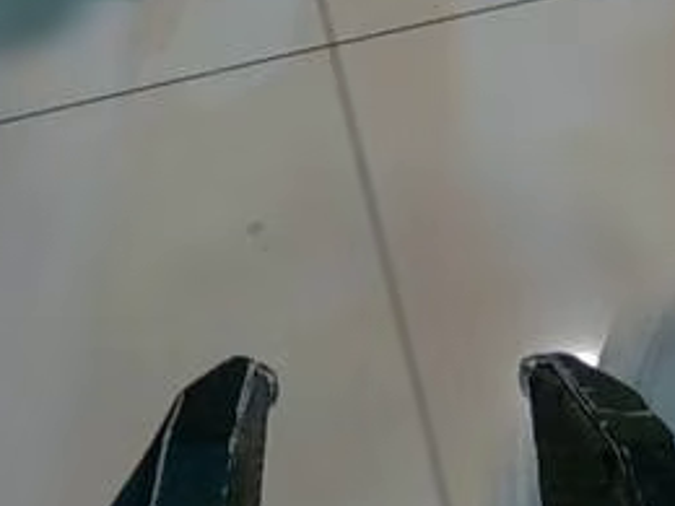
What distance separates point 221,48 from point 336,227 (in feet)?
0.693

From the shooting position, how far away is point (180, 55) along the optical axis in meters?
0.963

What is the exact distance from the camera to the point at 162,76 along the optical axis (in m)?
0.956

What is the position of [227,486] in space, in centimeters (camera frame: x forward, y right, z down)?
(8.3, -0.9, 1.8)

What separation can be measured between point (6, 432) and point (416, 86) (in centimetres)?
45.2

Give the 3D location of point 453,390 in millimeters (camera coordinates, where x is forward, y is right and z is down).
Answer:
(825, 90, 107)

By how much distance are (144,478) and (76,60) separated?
93.4cm

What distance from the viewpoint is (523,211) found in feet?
2.860

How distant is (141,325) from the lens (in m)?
0.865

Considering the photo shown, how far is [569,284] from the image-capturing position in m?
0.846

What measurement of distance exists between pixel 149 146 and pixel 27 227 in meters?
0.126

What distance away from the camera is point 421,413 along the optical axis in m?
0.821

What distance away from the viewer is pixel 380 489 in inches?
31.66

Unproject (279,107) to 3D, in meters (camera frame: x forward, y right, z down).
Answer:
(0.931, -0.052, -0.130)

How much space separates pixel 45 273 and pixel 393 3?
39.4 cm

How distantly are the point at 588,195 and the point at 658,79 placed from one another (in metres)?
0.128

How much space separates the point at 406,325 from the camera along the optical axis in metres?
0.847

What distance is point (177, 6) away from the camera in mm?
984
